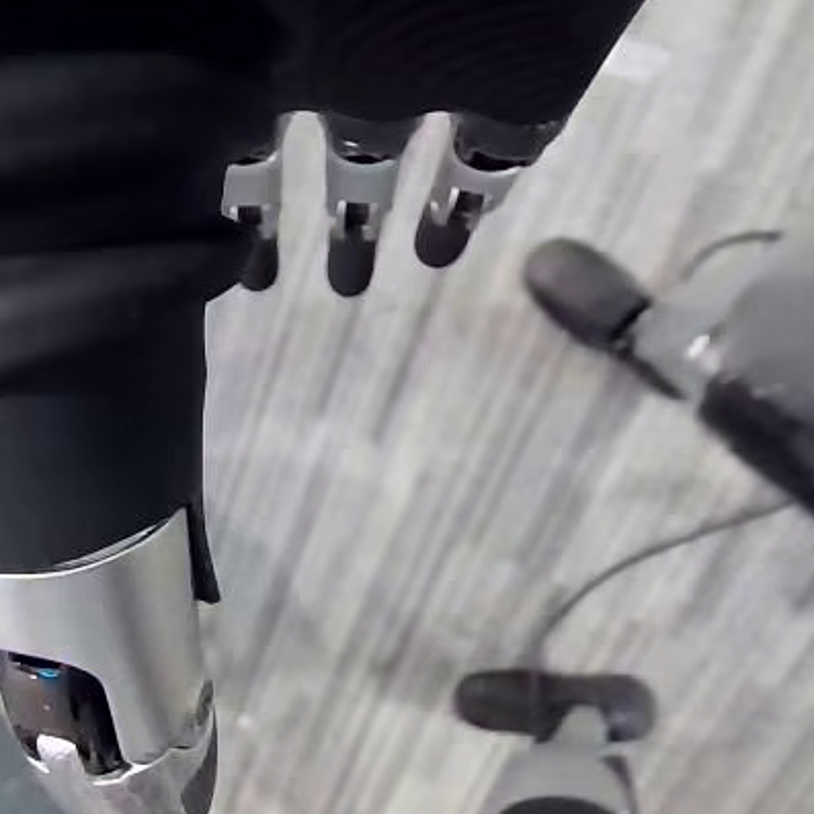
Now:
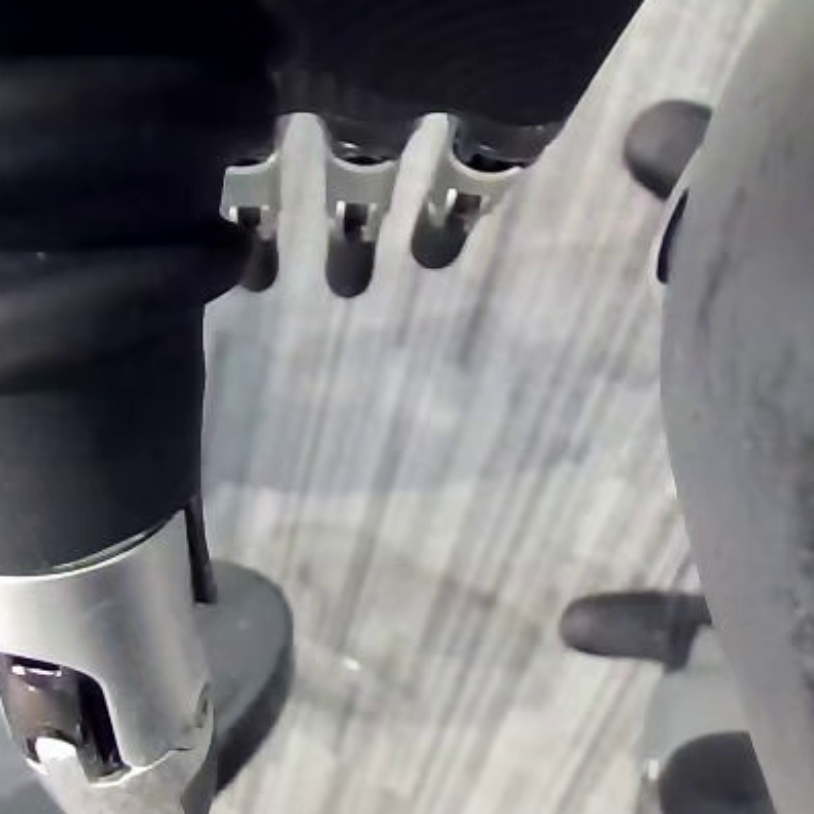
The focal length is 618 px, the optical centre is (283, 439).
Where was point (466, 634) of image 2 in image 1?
[365, 701]
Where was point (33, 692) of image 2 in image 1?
on the gripper
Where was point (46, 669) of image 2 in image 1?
on the gripper
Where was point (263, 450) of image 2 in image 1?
hidden
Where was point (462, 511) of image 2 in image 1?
[369, 580]
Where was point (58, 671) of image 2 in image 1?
on the gripper
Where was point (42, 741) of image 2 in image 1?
on the gripper
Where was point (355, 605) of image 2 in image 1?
[260, 668]
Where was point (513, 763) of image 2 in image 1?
out of view
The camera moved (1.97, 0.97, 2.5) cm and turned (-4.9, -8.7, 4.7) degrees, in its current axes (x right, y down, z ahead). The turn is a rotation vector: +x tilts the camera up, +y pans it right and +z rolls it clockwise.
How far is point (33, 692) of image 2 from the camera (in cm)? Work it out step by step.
In image 1: it moves with the camera, so can't triangulate
Estimated depth ~ 7.4 cm
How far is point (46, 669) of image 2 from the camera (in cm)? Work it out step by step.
In image 1: it moves with the camera, so can't triangulate
Estimated depth ~ 7.3 cm
